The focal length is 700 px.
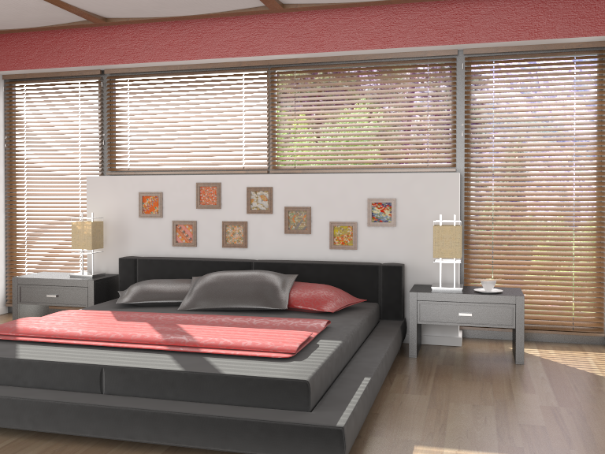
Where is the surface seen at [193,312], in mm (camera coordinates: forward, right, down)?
(4379, -686, 537)

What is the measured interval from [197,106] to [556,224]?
289 centimetres

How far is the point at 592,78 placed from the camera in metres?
4.88

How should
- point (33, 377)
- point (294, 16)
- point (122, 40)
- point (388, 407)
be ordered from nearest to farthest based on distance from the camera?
1. point (33, 377)
2. point (388, 407)
3. point (294, 16)
4. point (122, 40)

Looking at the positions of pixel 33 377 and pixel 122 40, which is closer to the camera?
pixel 33 377

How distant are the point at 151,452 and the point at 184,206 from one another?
2.74m

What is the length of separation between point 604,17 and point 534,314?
209 cm

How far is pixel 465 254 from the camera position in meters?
5.16

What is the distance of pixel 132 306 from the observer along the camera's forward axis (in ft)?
15.1

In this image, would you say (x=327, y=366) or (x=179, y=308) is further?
(x=179, y=308)

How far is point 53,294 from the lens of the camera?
5165 millimetres

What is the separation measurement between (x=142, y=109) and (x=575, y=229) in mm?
3457

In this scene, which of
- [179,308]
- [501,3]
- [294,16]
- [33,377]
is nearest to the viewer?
[33,377]

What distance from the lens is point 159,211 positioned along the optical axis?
540cm

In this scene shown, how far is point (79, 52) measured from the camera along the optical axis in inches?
221

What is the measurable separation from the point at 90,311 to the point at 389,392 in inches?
72.0

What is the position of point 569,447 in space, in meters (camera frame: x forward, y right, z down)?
(2.97, 1.10, 0.91)

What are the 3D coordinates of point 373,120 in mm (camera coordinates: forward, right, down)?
(5256, 535, -803)

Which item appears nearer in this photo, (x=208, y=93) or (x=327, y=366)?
(x=327, y=366)

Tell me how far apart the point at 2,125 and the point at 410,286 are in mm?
3798

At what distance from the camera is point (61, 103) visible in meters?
5.90

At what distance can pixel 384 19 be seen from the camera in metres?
5.03

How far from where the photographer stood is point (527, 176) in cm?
501
